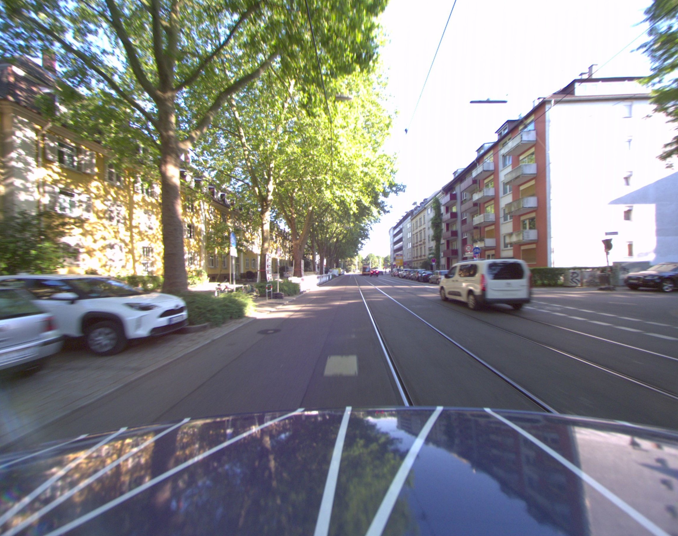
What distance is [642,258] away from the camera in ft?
66.7

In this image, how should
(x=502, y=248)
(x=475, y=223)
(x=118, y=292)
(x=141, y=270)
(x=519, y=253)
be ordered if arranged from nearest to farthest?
(x=118, y=292) → (x=141, y=270) → (x=519, y=253) → (x=502, y=248) → (x=475, y=223)

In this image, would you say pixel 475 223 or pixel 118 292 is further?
pixel 475 223

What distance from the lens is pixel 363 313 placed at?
396 inches

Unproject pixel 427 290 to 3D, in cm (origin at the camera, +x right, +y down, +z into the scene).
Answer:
(644, 167, 1921)

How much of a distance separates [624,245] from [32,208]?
3948 centimetres

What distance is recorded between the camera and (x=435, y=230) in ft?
154

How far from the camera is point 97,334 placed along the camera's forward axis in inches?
200

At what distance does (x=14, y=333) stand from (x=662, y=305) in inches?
754

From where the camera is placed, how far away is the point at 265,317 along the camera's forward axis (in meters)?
10.4

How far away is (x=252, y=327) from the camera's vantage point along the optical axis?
28.5 ft

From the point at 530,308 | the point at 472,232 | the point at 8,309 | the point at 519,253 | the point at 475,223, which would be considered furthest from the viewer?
the point at 472,232

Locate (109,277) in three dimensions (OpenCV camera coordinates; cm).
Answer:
(-1603, 69, 1953)

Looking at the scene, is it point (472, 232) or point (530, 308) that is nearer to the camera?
point (530, 308)

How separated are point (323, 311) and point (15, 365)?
26.5 feet

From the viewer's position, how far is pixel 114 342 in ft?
16.8

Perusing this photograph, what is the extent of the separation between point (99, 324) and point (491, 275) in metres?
9.64

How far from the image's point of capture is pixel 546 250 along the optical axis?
21.0 metres

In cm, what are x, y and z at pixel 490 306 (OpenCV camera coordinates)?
(467, 119, 804)

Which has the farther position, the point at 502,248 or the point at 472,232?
the point at 472,232

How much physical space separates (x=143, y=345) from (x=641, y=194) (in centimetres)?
3229

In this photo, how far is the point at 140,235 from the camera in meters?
22.4

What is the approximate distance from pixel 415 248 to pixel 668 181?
152 feet
